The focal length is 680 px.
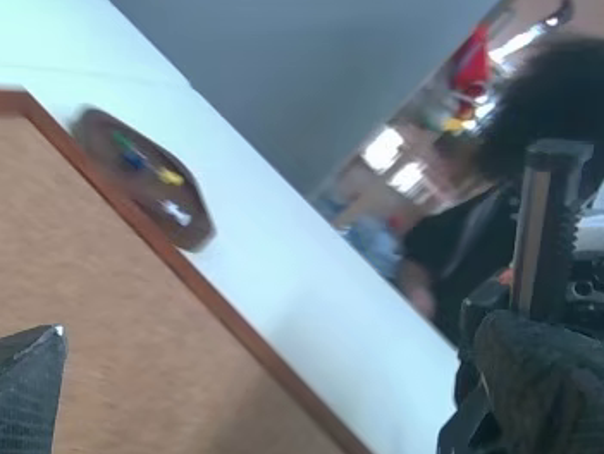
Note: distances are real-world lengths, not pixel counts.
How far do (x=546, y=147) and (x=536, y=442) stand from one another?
0.096 metres

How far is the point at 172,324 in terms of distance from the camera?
28.0 cm

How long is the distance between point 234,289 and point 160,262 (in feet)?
0.282

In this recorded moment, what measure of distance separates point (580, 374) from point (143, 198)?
30.4 centimetres

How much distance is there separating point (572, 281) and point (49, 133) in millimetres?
248

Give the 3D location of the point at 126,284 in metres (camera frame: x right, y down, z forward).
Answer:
(-0.073, 0.024, 0.275)

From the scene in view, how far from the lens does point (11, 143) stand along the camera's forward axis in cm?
29.2

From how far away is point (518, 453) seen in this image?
0.091 m

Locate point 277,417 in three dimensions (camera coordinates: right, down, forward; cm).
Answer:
(-1.0, 8.2, 28.6)

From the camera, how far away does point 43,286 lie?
9.16 inches

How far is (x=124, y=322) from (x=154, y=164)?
17.3cm

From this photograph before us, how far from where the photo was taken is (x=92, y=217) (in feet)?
0.975

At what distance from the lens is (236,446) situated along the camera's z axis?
24.7cm

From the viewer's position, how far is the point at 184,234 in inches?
14.40

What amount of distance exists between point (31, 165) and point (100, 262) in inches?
2.29

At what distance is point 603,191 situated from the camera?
0.223 m

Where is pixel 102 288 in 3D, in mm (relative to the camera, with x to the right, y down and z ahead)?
(-79, 24, 259)

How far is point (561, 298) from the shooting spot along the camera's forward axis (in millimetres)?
173
